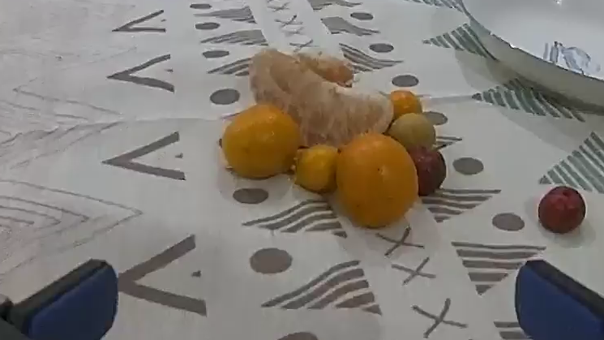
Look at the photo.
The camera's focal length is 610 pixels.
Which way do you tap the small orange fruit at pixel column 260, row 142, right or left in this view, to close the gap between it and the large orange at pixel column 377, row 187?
Right
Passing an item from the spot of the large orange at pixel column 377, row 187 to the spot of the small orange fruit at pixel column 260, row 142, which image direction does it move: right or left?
Left
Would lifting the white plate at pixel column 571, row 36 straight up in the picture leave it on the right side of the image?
Yes
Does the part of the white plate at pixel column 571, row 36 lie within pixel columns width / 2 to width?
Yes
